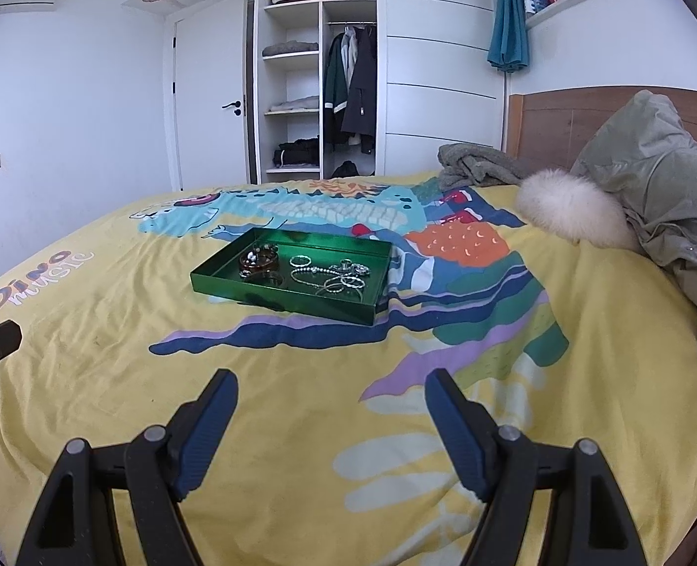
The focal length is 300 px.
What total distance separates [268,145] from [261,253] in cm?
147.9

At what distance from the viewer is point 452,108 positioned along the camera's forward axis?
1.399 meters

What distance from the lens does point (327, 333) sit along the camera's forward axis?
381 mm

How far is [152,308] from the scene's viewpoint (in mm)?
412

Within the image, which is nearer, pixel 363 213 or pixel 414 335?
pixel 414 335

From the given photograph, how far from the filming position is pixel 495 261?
1.522 ft

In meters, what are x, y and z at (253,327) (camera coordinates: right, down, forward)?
(-0.123, 0.058, 0.376)

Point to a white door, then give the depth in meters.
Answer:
(208,96), 1.853 meters

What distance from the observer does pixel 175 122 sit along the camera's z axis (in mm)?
2062

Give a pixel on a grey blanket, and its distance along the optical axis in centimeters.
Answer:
(474, 165), 82.1 centimeters

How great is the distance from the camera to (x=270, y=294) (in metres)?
0.416

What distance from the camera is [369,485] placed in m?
0.202

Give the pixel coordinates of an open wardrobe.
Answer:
(317, 71)

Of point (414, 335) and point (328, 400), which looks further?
point (414, 335)

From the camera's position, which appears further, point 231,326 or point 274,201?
point 274,201

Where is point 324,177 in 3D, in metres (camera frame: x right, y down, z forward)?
(-0.141, -0.647, 1.766)

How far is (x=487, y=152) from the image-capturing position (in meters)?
0.839

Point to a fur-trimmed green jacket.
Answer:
[657, 204]

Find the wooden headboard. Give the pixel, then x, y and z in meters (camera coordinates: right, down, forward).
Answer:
(548,120), at (0.794, -0.634, 0.865)

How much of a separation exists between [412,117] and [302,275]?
1.376 metres

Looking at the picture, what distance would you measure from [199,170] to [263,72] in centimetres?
111.3

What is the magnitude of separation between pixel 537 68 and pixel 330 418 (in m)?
1.582
